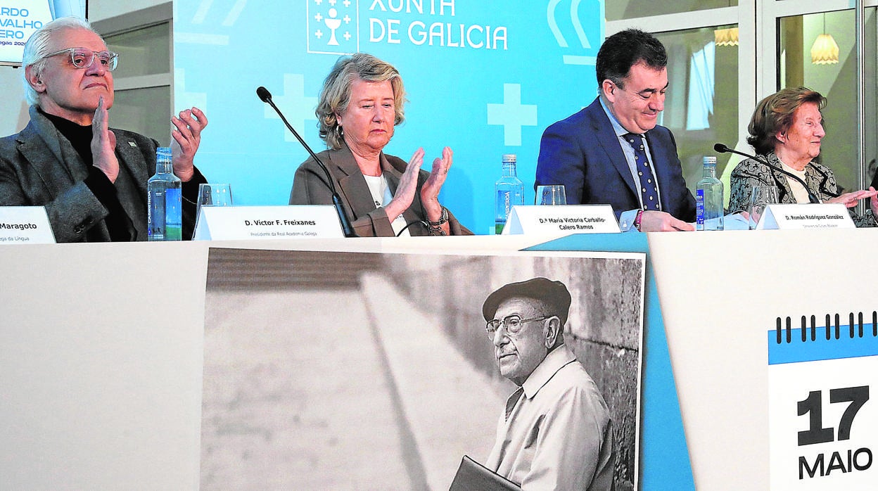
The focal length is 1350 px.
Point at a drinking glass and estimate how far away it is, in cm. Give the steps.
Location: (212, 198)
Edges: (192, 233), (225, 184)
Span in the image = √((225 - 192)² + (233 - 184)²) = 59 px
Physical span ≈ 11.4 cm
Depth = focal length × physical span / span in the image = 1350 × 11.4 / 59 = 260.8 cm
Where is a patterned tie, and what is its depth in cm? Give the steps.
Location: (644, 172)
Edges: (633, 133), (653, 209)
Span in the image = √((653 - 633)² + (209 - 133)²) = 79 px
Physical span ≈ 21.7 cm
Depth = focal length × physical span / span in the image = 1350 × 21.7 / 79 = 370.8 cm
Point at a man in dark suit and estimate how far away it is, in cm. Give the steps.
Location: (622, 141)
Edges: (617, 32), (626, 229)
Span in the image = √((626 - 617)² + (229 - 32)²) = 197 px
Physical span ≈ 54.3 cm
Depth = focal length × physical span / span in the image = 1350 × 54.3 / 197 = 372.1 cm
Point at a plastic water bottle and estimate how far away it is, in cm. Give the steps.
Location: (164, 200)
Edges: (163, 147), (165, 240)
Span in the image = √((165 - 163)² + (240 - 147)²) = 93 px
Physical span ≈ 18.2 cm
Depth = focal length × physical span / span in the image = 1350 × 18.2 / 93 = 264.2 cm
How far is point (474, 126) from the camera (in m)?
4.472
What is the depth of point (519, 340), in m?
2.339
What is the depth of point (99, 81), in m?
3.184
